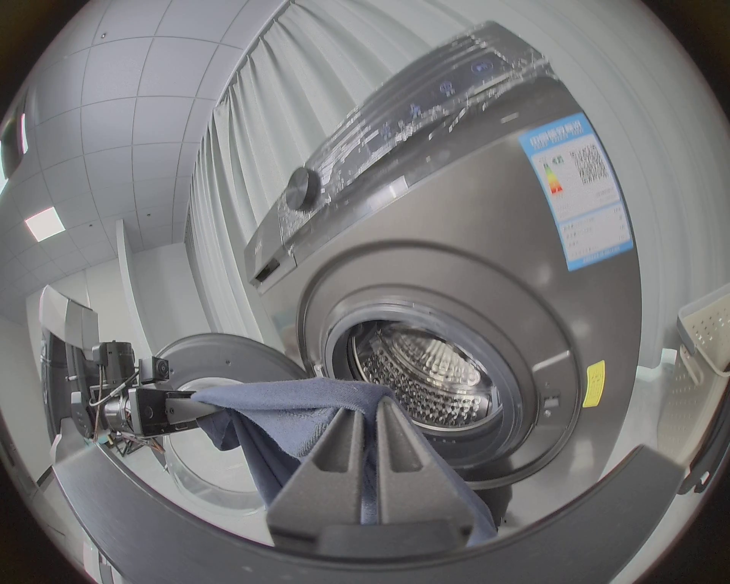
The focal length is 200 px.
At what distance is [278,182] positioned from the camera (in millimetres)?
1056

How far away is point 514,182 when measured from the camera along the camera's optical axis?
119 millimetres

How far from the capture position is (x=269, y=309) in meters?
0.420

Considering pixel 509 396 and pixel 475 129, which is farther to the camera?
pixel 509 396

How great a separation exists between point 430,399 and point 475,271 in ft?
1.566

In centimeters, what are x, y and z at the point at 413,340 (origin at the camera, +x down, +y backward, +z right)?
(15.1, -59.2, 14.8)

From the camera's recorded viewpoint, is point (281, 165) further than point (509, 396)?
Yes

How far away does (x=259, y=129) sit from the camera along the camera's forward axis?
3.331ft

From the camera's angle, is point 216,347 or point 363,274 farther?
point 216,347

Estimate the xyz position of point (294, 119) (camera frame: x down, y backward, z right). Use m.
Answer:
(-0.962, -0.856, -0.399)

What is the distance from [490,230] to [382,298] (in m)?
0.140

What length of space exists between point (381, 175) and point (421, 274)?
4.22 inches

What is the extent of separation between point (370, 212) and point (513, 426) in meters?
0.301

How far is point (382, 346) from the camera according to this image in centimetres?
64.9

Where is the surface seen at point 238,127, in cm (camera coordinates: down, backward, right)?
(-132.4, -113.2, -102.9)

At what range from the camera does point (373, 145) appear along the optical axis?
0.167 meters

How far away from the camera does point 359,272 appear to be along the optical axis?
0.248 m

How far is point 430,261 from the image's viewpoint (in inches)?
7.42

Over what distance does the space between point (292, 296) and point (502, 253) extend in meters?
0.318

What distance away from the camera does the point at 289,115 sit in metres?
0.863

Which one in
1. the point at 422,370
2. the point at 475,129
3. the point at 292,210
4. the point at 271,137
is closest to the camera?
the point at 475,129

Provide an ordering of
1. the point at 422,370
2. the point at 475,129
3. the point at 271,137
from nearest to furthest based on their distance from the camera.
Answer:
the point at 475,129, the point at 422,370, the point at 271,137

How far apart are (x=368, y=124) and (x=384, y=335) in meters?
0.591
